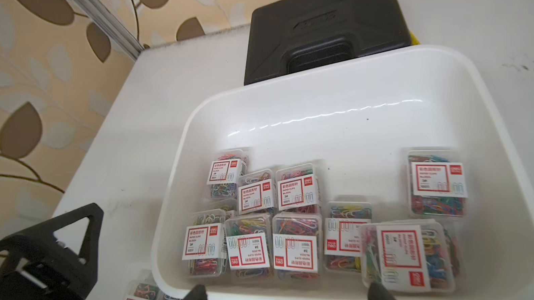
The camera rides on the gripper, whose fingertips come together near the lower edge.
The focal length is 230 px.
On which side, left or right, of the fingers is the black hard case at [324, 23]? right
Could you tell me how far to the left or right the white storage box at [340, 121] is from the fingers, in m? right by 0.077 meters
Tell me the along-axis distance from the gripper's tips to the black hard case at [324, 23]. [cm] 33.5 centimeters
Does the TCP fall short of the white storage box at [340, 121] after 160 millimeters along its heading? yes
